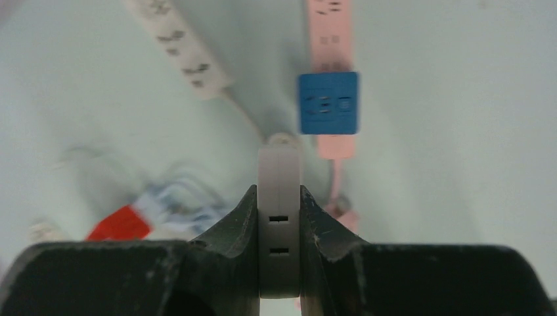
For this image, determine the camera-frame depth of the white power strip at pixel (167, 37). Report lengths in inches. 13.6
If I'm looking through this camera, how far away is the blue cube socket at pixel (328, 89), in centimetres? 26.6
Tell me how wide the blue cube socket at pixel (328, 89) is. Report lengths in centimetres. 5.5
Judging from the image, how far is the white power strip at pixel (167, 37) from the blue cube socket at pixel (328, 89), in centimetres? 21.8
